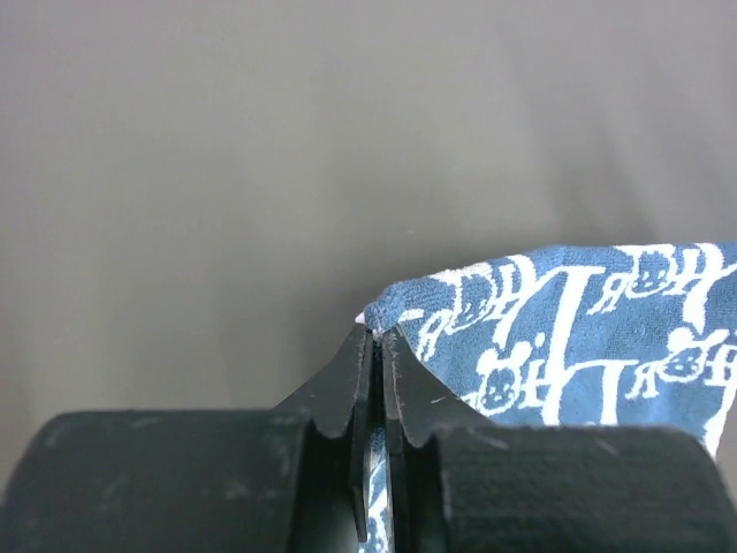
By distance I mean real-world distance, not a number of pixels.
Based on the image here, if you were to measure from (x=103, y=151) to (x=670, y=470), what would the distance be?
232mm

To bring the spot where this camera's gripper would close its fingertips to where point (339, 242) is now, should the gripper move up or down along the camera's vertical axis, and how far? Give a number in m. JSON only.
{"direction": "up", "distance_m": 0.037}

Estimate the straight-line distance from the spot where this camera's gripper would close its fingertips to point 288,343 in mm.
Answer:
73

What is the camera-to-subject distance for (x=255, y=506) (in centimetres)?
3.0

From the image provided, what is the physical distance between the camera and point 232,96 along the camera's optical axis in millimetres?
228

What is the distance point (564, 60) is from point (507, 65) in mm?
55

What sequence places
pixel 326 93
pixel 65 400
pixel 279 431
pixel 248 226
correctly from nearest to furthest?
pixel 279 431
pixel 65 400
pixel 248 226
pixel 326 93

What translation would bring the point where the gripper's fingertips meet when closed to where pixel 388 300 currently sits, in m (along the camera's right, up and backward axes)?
(0.004, 0.012, -0.001)

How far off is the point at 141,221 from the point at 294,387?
3.97 inches

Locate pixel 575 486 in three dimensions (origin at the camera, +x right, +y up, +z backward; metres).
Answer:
(0.014, -0.014, -0.031)

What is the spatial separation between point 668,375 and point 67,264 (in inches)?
11.71

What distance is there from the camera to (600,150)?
0.31 metres

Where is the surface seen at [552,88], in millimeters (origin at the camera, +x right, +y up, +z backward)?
(124, 132, -312)

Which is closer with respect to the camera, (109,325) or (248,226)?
(109,325)

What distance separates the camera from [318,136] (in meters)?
0.24

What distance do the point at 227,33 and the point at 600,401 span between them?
0.908ft

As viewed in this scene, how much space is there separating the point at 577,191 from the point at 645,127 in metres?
0.10

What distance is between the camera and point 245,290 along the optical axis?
207mm

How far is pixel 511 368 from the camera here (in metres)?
0.21

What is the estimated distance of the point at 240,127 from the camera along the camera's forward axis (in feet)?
0.74

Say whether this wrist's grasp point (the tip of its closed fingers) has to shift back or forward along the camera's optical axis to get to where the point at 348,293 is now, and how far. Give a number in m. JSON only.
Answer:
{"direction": "forward", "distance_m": 0.075}

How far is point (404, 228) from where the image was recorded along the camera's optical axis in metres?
0.24

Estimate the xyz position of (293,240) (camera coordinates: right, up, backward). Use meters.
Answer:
(-0.040, 0.018, -0.221)

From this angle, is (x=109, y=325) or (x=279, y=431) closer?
(x=279, y=431)

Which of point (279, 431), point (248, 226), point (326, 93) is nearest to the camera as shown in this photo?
point (279, 431)

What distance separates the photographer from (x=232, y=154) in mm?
221

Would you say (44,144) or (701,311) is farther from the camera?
(701,311)
